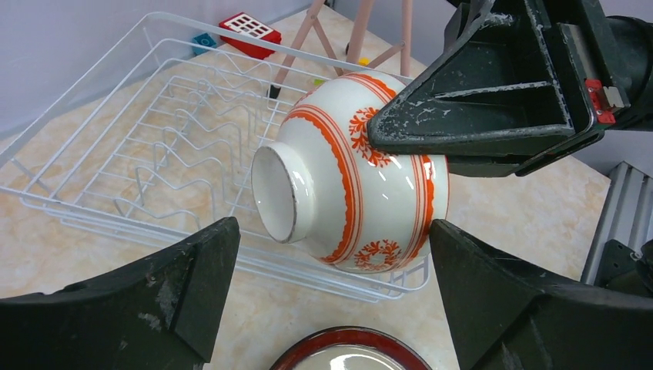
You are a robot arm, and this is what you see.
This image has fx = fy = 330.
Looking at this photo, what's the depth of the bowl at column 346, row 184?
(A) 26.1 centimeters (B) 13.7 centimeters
B
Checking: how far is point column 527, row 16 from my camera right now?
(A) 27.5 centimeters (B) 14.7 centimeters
B
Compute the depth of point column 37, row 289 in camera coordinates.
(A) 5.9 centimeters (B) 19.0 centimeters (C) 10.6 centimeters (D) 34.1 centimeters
D
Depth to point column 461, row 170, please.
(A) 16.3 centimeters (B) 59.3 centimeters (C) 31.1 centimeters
A
